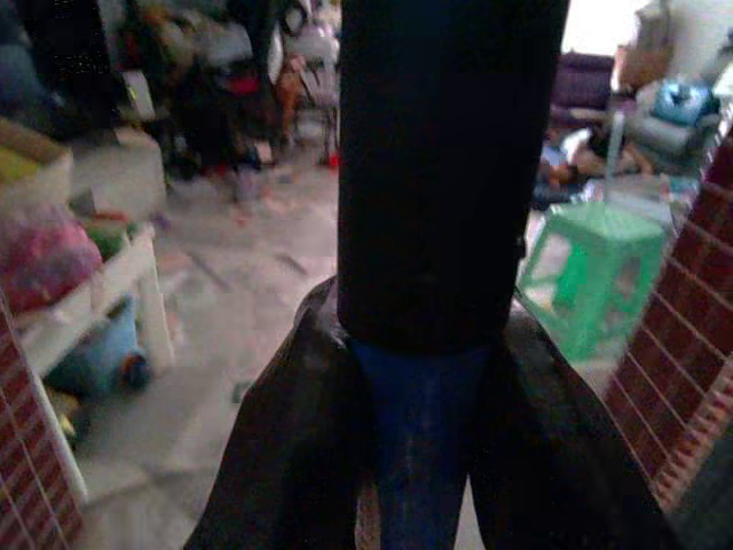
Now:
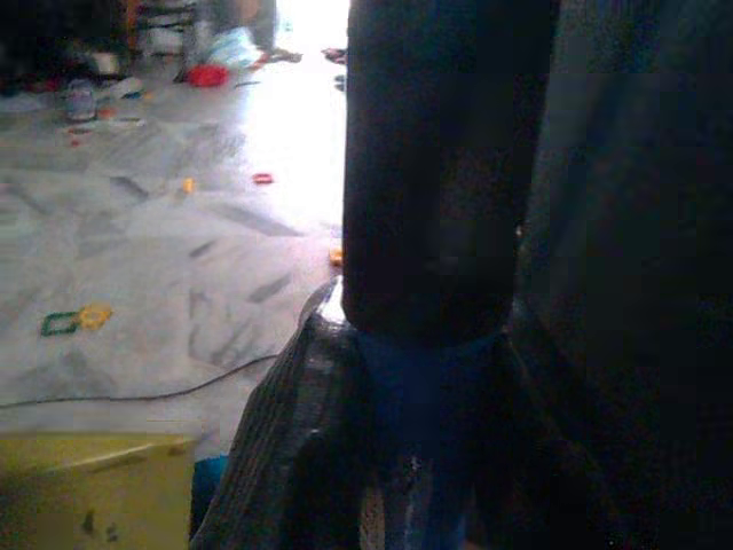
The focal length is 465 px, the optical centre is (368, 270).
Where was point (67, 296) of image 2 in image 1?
[249, 365]
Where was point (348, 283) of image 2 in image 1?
on the gripper
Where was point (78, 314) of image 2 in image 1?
hidden
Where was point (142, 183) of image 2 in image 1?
[301, 261]
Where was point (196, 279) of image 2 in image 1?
hidden
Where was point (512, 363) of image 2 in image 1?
on the gripper
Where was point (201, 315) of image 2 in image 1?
hidden
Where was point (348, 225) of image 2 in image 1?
on the gripper
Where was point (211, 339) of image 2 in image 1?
hidden
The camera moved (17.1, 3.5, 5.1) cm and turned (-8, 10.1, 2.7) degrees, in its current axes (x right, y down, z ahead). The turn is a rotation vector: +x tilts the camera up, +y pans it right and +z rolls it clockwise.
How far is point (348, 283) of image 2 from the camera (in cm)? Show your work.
Same point in image 1: it moves with the camera, so can't triangulate
Estimated depth ~ 6.8 cm
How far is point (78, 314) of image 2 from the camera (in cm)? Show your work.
Same point in image 1: hidden, so can't triangulate
Estimated depth ~ 87.1 cm
